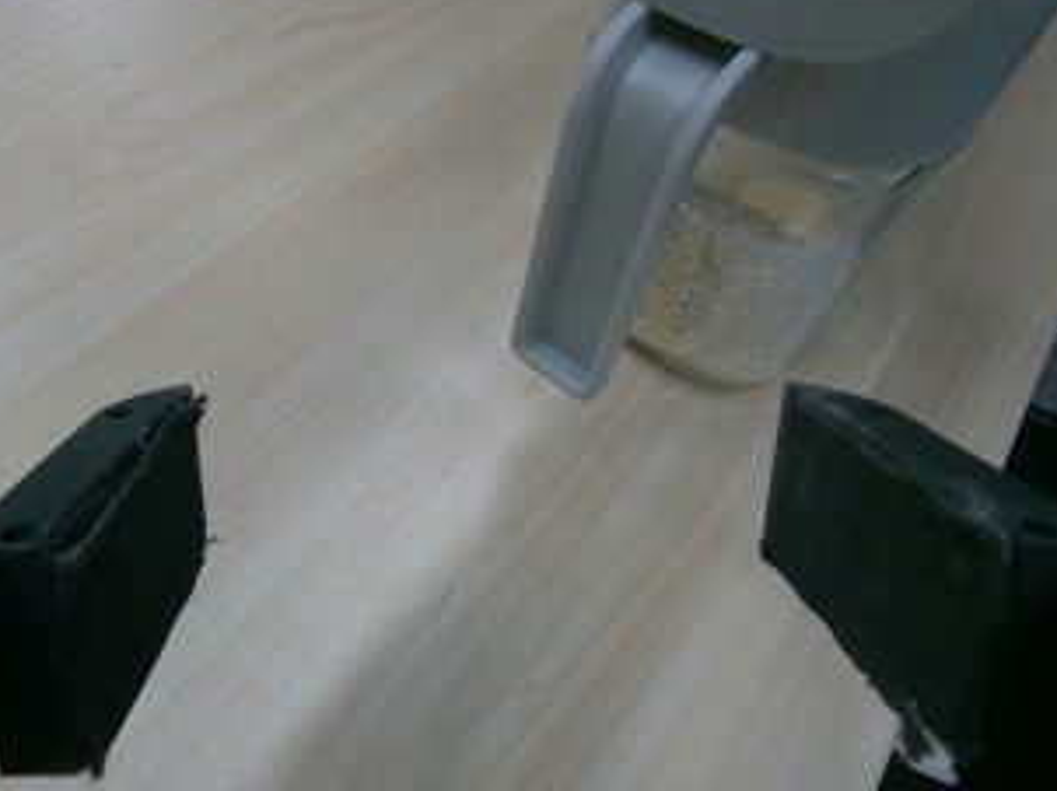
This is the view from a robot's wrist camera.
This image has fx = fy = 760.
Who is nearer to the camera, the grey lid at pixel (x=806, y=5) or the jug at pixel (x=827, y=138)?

The grey lid.

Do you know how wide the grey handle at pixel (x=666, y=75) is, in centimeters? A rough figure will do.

2 cm.

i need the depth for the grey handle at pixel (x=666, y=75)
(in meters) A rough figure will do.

0.12 m.

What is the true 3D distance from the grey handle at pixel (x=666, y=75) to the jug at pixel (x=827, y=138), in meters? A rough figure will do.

0.04 m.

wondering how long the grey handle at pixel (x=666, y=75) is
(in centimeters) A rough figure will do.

7 cm.

